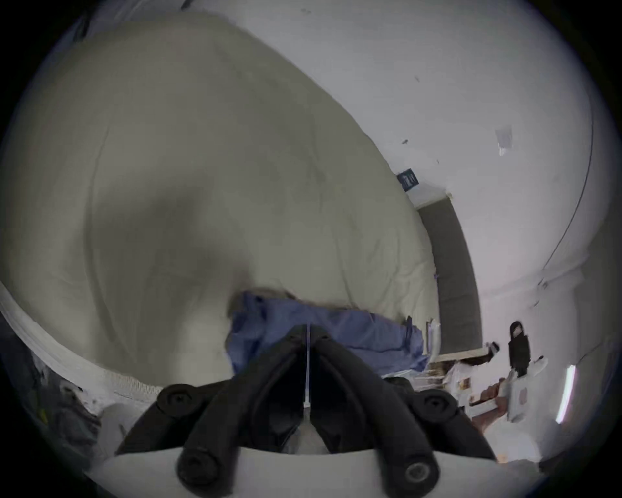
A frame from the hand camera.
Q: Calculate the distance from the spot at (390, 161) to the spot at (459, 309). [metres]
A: 1.078 m
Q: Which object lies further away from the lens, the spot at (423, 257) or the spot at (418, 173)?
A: the spot at (418, 173)
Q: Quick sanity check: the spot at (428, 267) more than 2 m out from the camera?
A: no
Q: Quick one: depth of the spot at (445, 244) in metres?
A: 1.064 m
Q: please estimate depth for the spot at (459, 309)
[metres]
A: 0.836 m
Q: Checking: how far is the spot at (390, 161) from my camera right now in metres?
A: 1.124 m
